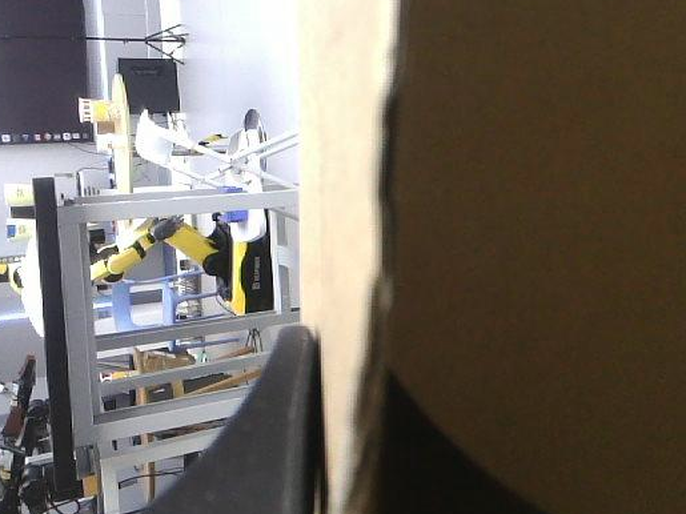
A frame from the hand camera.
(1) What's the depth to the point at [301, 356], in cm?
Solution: about 10.4 cm
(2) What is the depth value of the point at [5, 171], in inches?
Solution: about 152.6 in
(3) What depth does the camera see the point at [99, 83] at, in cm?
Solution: about 390.8 cm
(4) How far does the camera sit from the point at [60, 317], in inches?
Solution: about 44.2 in
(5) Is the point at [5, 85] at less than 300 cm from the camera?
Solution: no
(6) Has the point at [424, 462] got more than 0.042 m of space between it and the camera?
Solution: yes
